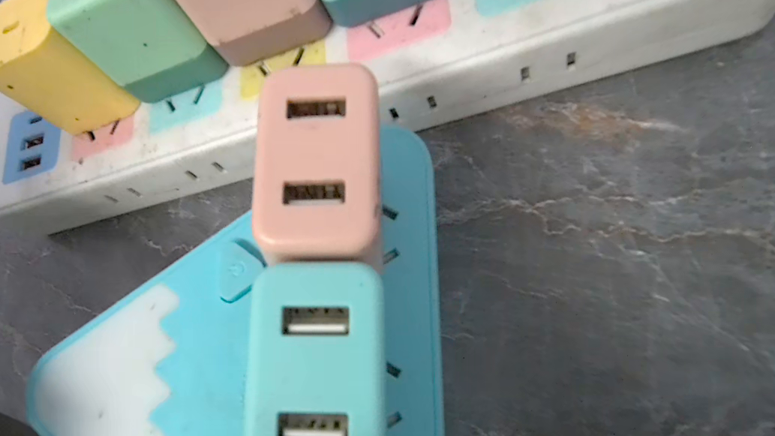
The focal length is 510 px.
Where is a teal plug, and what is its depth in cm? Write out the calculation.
Location: (316, 314)
Edge pixels: (245, 383), (383, 383)
Size in the image = 383 - 245 = 138 px
Actual size: about 2.5 cm
Depth = focal length * actual size / size in the image = 510 * 2.5 / 138 = 9.2 cm
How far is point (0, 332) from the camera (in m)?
0.249
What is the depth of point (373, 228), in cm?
9.9
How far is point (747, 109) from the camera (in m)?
0.145
